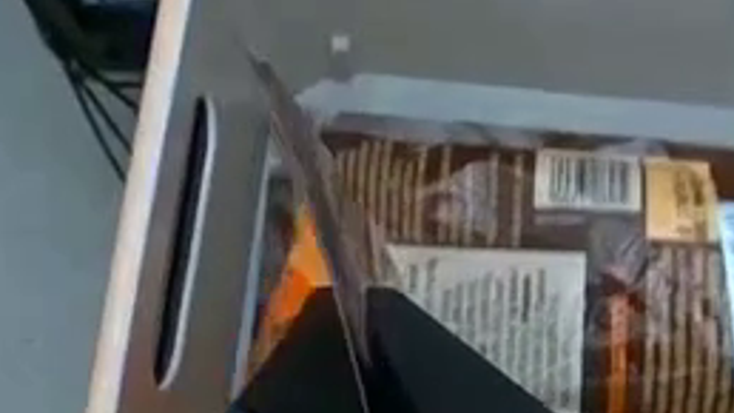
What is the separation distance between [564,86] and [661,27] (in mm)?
34

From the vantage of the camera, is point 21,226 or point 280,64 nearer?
point 280,64

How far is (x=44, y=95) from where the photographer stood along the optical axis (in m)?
1.123

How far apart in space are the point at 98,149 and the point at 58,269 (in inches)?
6.04

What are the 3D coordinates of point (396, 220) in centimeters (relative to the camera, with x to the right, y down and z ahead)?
(0.7, 0.3, 22.6)

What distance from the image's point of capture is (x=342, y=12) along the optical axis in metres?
0.214

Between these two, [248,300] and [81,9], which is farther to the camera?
[81,9]

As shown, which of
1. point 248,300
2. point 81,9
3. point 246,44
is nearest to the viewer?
point 246,44

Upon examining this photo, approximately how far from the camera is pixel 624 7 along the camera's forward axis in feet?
0.677

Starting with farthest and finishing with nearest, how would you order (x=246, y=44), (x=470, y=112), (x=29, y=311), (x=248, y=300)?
(x=29, y=311) > (x=470, y=112) > (x=248, y=300) > (x=246, y=44)

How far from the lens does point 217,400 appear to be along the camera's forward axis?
0.640 ft

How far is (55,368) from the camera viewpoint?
1036 mm

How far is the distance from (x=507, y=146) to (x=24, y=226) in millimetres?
961

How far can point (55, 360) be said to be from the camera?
1.038m

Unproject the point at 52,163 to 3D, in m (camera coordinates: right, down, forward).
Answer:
(-0.387, -0.052, 1.100)

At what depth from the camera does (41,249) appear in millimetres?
1072

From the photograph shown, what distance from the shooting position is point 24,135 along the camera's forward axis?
1109 mm

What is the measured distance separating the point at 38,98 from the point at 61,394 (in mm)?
368

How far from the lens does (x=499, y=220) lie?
22.2 cm

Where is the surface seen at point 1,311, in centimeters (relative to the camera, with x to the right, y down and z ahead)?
(-43.1, 12.4, 105.2)

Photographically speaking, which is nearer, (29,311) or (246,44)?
(246,44)

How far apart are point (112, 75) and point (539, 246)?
85.3 cm
